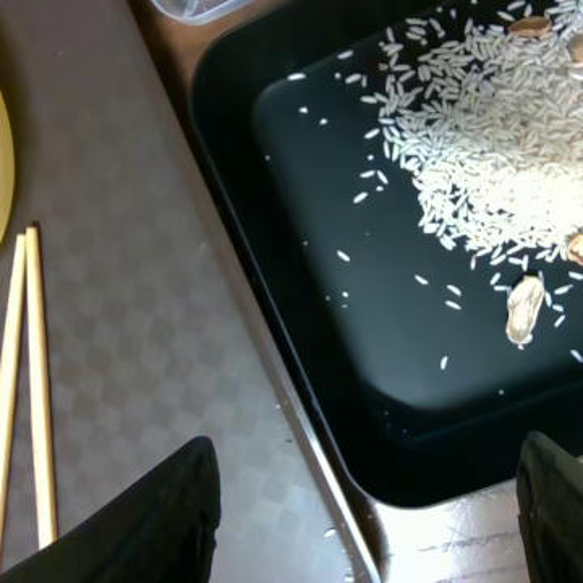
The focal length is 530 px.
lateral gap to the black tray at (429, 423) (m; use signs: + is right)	0.031
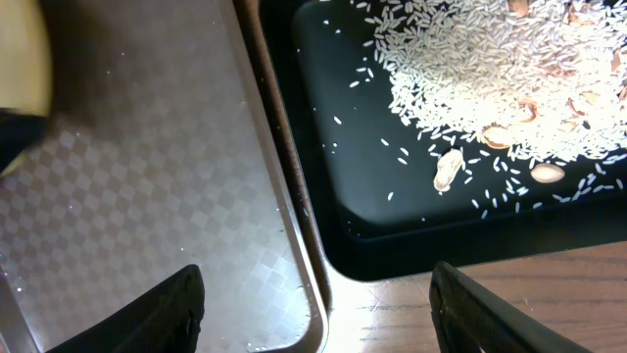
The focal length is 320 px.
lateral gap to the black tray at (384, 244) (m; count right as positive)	0.051
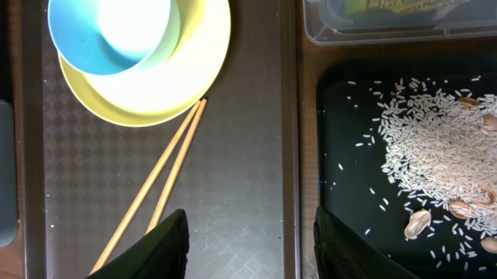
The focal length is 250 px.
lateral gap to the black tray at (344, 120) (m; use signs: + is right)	0.088
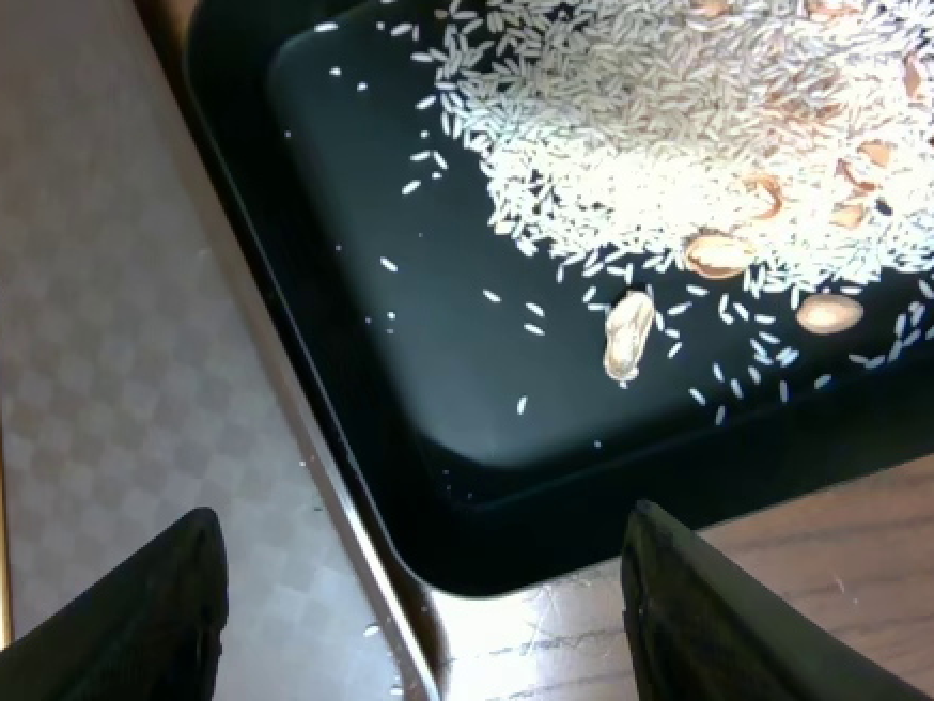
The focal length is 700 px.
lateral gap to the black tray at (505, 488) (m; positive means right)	0.031
